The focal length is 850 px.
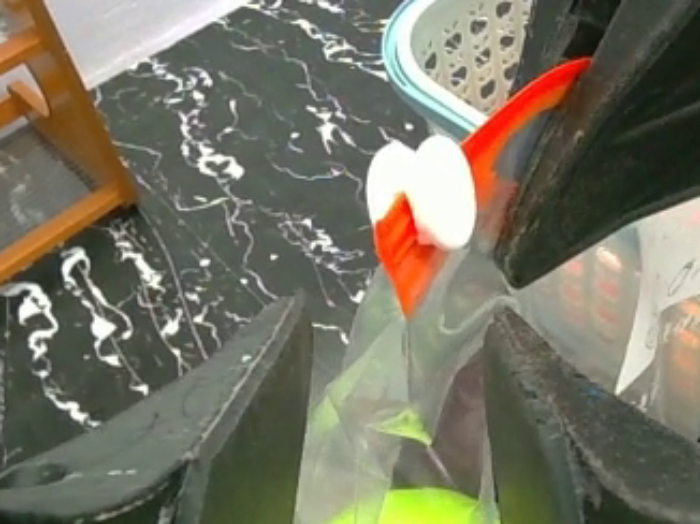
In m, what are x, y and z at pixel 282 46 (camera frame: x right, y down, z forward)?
(-0.059, -0.192, 0.746)

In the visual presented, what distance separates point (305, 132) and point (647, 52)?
538mm

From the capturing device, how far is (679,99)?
0.503 ft

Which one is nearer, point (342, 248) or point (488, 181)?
point (488, 181)

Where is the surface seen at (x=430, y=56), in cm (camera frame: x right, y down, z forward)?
(4.5, -11.5, 46.4)

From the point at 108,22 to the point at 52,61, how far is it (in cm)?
24.4

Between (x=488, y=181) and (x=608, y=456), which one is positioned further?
(x=488, y=181)

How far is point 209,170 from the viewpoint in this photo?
2.142 ft

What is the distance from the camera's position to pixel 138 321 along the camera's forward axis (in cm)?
56.7

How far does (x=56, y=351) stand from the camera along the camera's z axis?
22.12 inches

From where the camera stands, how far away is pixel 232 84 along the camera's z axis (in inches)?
28.36

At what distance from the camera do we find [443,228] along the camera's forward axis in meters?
0.11

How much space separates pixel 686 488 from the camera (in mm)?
72

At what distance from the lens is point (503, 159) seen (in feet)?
0.54

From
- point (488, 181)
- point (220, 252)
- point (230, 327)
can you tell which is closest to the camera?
point (488, 181)

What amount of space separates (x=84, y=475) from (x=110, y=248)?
55.7 centimetres

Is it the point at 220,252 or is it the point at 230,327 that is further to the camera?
the point at 220,252

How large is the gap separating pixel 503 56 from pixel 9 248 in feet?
1.20

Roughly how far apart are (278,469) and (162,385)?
412mm

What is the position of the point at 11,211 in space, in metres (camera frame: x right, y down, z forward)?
(-0.258, -0.039, 0.657)

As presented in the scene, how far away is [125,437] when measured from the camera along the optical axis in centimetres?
9.1

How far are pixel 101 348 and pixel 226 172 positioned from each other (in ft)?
0.55

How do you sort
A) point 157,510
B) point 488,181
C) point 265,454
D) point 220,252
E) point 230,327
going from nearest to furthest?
point 157,510 < point 265,454 < point 488,181 < point 230,327 < point 220,252
